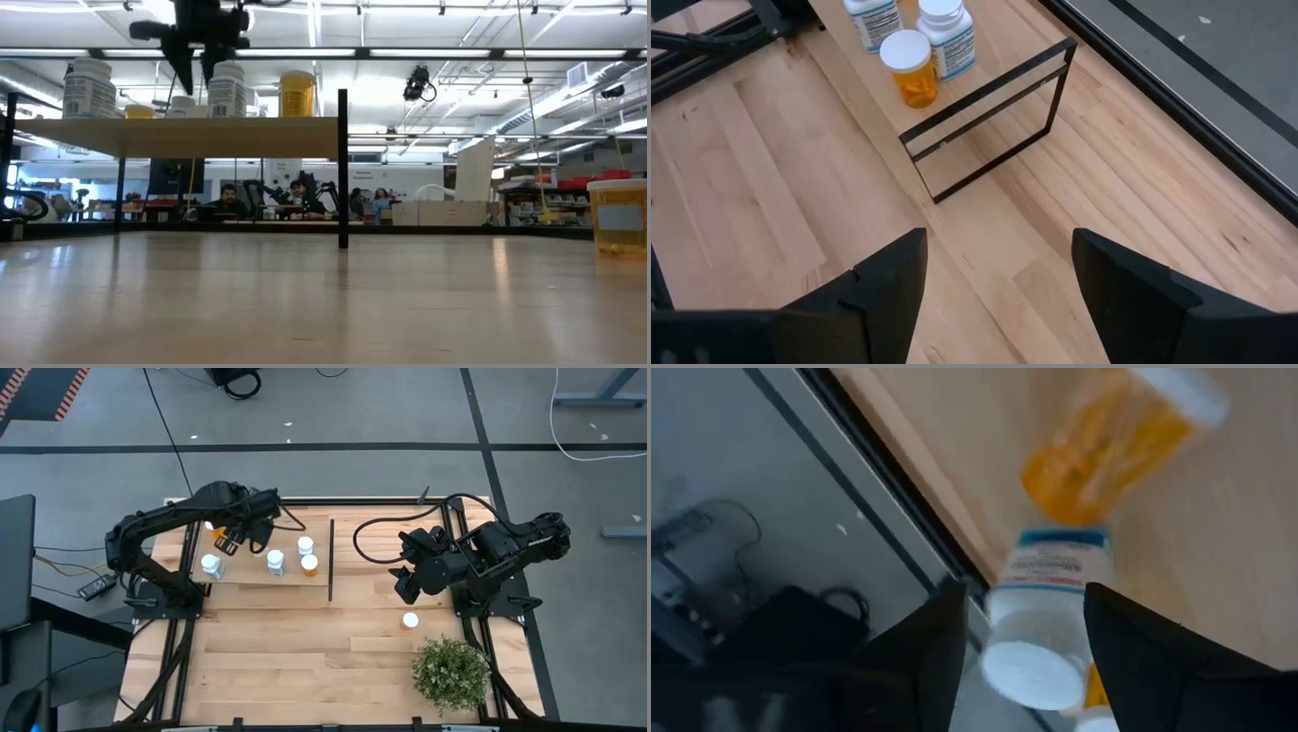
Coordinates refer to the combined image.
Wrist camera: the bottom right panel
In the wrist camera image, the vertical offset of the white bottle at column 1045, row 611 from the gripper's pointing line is 1.7 centimetres down.
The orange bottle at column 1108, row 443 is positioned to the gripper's right.
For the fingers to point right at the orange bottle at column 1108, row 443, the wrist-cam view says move up.
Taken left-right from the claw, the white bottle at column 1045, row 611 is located 0.7 centimetres to the right.
